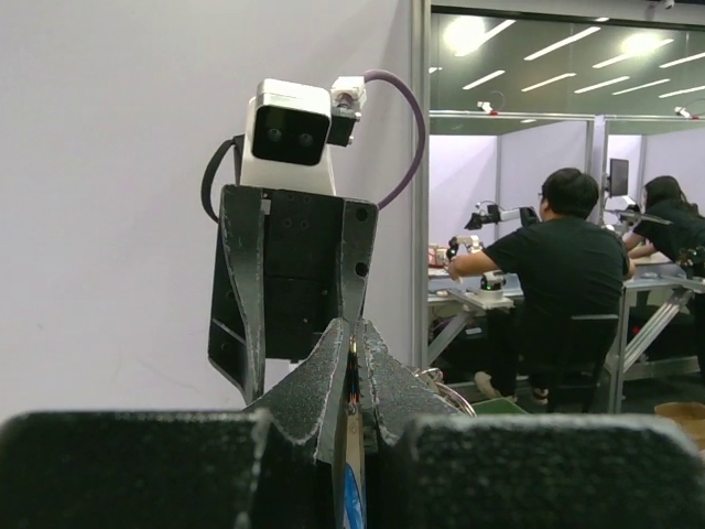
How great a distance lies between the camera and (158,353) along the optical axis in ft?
2.631

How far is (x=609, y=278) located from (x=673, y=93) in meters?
2.945

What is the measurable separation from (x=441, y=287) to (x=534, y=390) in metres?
0.647

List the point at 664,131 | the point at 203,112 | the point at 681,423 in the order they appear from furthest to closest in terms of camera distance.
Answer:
the point at 664,131 → the point at 681,423 → the point at 203,112

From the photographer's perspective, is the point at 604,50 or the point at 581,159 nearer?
the point at 581,159

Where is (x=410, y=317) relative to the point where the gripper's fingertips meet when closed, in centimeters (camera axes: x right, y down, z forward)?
(10.7, 8.0, 74.0)

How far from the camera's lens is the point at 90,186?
0.732m

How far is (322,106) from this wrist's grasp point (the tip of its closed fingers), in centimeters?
16.5

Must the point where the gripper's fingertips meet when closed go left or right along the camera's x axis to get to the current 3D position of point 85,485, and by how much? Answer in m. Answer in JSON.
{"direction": "left", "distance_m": 0.018}

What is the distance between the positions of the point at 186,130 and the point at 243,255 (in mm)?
566

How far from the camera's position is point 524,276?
1.804 metres

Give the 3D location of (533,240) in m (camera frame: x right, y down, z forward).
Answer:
(0.678, -0.088, 1.773)

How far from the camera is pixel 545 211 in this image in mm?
1862

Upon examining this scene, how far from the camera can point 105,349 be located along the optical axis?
782 millimetres

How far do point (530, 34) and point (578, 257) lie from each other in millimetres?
2401

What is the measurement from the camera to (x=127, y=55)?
0.709m

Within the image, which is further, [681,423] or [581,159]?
[581,159]

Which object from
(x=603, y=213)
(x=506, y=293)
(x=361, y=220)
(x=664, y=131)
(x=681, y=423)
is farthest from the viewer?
(x=664, y=131)

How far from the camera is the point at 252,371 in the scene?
21.8 cm

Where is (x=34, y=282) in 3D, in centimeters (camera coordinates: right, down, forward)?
(-49.2, 2.8, 74.0)

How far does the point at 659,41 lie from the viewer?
3628 mm

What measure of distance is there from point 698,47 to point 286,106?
4.711 metres

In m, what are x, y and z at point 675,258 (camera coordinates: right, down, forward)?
(1.816, -0.034, 2.625)

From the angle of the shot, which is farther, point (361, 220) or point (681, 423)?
point (681, 423)

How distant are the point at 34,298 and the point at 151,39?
1.429 ft

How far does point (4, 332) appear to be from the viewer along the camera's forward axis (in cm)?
74.5

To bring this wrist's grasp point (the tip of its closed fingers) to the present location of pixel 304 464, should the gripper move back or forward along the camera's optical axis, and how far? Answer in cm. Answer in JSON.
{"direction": "back", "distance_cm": 10.4}
